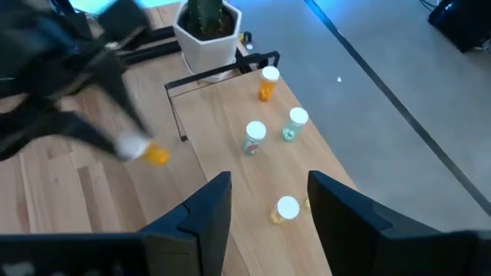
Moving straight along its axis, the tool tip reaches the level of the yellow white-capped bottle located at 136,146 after 13.0 centimetres.
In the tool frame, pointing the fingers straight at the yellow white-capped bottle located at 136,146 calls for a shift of 12.3 centimetres to the left and 3.8 centimetres down.
